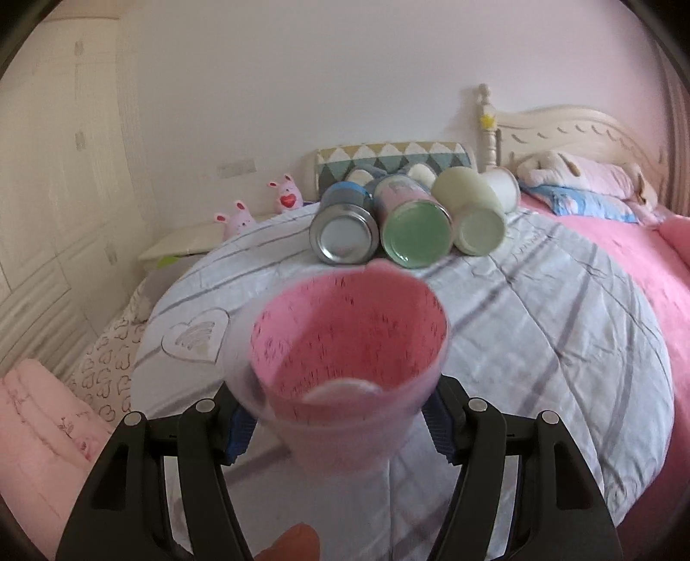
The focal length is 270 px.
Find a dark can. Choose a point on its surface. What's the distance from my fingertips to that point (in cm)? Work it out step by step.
Where the fingertips would meet: at (339, 353), depth ≈ 13.1 cm
Dark can: at (343, 230), depth ≈ 23.5 cm
Forward = object depth − fingertip depth = 23.5 − 13.1 = 10.4 cm
Right of the fingertips ≈ 0.4 cm
Down from the fingertips ≈ -8.3 cm
Distance = √(forward² + right² + down²) = √(10.4² + 0.4² + (-8.3)²) = 13.3 cm
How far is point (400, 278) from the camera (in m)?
0.10
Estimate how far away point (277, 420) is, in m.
0.07
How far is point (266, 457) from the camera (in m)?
0.10
